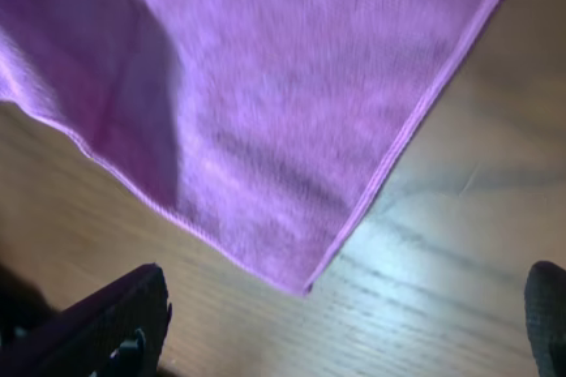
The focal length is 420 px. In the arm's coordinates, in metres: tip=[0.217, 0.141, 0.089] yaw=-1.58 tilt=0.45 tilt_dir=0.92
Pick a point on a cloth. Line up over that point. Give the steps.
Cloth: at (232, 39)
Spot straight below the gripper: (424, 185)
Error right in the picture ≈ -0.094 m
Error up in the picture ≈ 0.064 m
Picture right, in the arm's axes = (cos(yaw), sin(yaw)) = (cos(-1.58), sin(-1.58)) = (-0.009, -1.000)
Picture up, in the arm's axes = (-sin(yaw), cos(yaw)) = (1.000, -0.009)
Move = error right × picture right + error up × picture up = -0.094 × (-0.009, -1.000) + 0.064 × (1.000, -0.009) = (0.065, 0.093) m
New position = tip + move = (0.217, 0.141) + (0.065, 0.093) = (0.282, 0.234) m
Length of the move = √(0.065² + 0.093²) = 0.113 m
Already lined up (within 0.02 m)? 0.113 ≥ 0.02, so no
